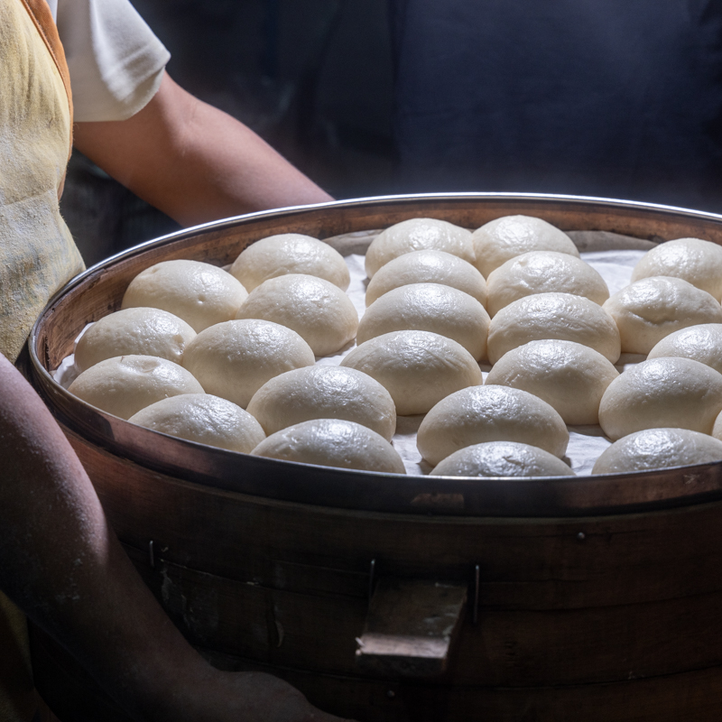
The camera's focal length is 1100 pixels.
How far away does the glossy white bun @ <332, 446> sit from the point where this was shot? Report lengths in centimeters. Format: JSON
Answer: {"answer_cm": 70.7}
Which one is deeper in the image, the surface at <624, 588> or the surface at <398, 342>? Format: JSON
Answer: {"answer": "surface at <398, 342>"}
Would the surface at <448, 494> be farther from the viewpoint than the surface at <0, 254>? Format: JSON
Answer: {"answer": false}
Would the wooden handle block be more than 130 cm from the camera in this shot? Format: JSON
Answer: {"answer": false}
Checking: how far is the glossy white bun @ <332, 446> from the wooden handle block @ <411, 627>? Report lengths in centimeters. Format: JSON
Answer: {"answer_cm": 14.5}
